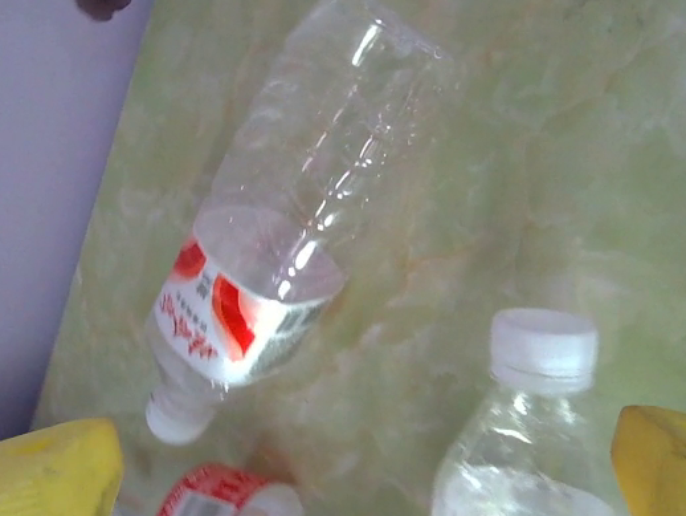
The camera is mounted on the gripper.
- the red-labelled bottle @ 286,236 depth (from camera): 0.19 m
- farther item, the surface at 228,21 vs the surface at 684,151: The surface at 228,21
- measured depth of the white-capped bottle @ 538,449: 0.20 m
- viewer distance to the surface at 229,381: 0.22 m
